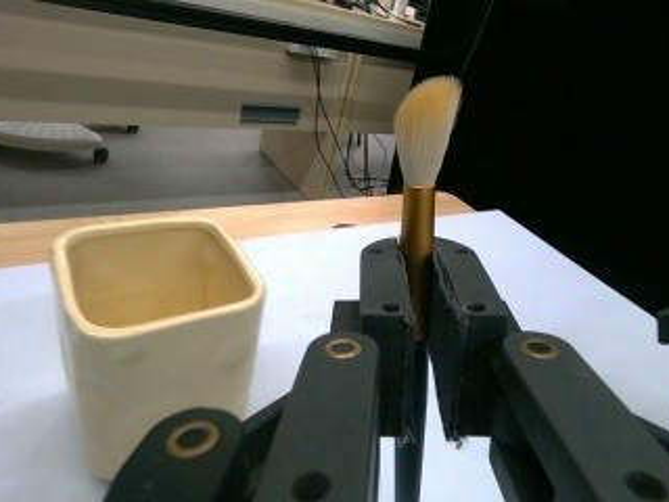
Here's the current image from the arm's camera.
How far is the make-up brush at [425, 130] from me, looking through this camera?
It's roughly 9.3 cm from the lens.
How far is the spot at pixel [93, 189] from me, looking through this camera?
It's roughly 154.9 cm from the lens.
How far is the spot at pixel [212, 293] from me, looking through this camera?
It's roughly 27.2 cm from the lens.
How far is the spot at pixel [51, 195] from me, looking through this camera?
It's roughly 147.0 cm from the lens.
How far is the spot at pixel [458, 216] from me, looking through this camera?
It's roughly 60.4 cm from the lens.
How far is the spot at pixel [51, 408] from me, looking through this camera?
It's roughly 26.5 cm from the lens.
